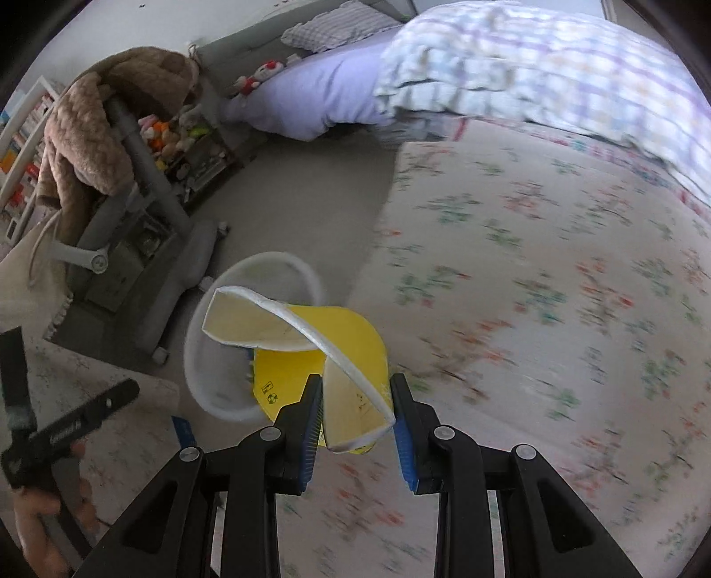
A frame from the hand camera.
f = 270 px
depth check: the bin located at x=285, y=262 vs the flowered cloth located at x=556, y=276, which is farther -> the bin
Distance of the spot at pixel x=155, y=180 from the lens? No need to be exact. Say it as you would aloud. -> sixty-seven centimetres
Check which of the spot at pixel x=546, y=449 and the spot at pixel x=407, y=125 is farther from the camera. -> the spot at pixel x=407, y=125
